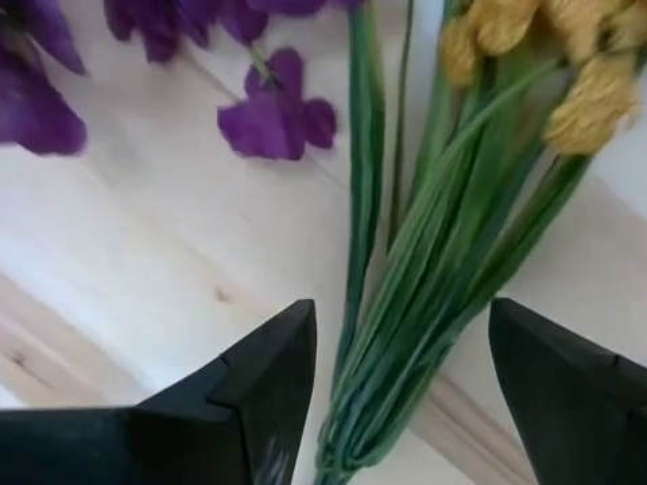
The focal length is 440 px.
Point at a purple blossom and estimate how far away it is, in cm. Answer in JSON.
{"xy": [274, 121], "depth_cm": 11.6}
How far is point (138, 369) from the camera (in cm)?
14.5
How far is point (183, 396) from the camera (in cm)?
5.9
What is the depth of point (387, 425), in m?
0.123
